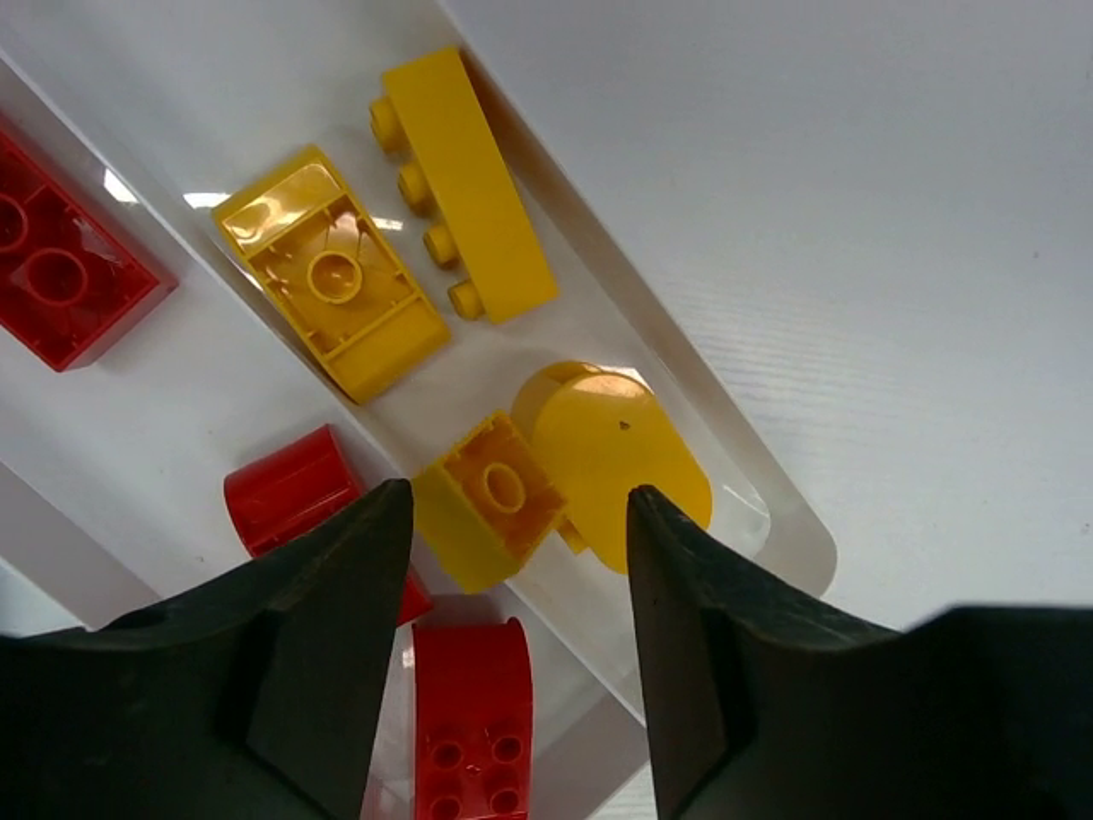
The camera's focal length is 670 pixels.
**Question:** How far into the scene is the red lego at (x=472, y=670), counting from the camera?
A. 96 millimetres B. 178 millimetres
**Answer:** B. 178 millimetres

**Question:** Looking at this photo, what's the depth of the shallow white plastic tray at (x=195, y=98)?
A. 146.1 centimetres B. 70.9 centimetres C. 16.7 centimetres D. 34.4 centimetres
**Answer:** C. 16.7 centimetres

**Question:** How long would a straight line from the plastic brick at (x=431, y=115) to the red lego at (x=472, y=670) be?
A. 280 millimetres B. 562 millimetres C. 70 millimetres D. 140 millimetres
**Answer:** D. 140 millimetres

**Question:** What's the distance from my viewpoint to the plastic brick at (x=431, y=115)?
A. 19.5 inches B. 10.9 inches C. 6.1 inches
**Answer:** C. 6.1 inches

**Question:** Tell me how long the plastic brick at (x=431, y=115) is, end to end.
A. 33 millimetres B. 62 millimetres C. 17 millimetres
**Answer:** B. 62 millimetres

